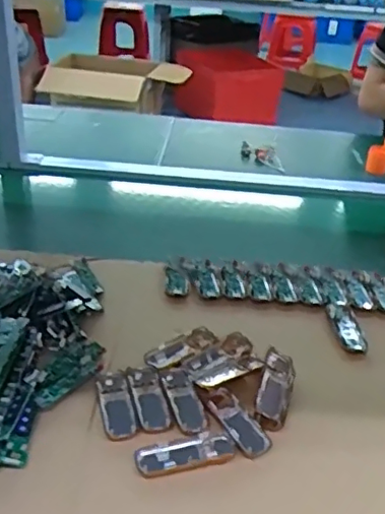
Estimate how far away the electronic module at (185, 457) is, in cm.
50.9
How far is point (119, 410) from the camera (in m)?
0.555
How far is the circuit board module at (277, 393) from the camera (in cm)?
57.1
